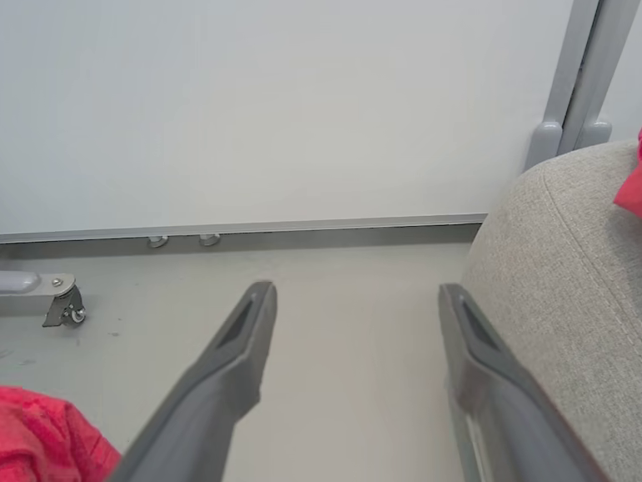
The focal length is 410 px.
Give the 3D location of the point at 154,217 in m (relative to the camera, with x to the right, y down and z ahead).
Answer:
(-0.277, -0.039, 0.698)

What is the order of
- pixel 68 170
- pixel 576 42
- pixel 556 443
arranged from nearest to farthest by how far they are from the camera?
pixel 556 443
pixel 576 42
pixel 68 170

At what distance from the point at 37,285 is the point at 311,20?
56.2cm

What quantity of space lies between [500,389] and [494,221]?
0.980 ft

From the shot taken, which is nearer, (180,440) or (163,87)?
(180,440)

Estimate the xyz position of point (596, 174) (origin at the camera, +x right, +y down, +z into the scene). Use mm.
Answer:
(195, -47, 278)

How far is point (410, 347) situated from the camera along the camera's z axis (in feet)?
1.866

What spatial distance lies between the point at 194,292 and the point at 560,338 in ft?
1.940

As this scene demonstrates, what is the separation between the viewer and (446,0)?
46.9cm

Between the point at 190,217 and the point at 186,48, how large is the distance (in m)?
0.267

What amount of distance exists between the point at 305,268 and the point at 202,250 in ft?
0.685

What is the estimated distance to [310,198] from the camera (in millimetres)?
654

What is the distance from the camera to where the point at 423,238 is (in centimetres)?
74.1

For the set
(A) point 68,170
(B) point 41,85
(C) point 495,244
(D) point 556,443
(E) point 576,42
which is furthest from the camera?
(A) point 68,170

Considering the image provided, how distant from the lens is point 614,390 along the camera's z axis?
188 millimetres

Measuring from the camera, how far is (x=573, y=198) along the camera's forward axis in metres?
0.273

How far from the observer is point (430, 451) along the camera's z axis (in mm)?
459

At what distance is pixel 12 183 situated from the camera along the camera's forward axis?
2.193ft

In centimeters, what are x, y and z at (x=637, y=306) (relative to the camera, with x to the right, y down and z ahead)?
(16.5, 3.4, 20.0)

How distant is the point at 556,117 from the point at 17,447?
0.639 m

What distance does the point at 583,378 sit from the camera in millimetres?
205

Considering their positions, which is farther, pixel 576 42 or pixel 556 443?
pixel 576 42
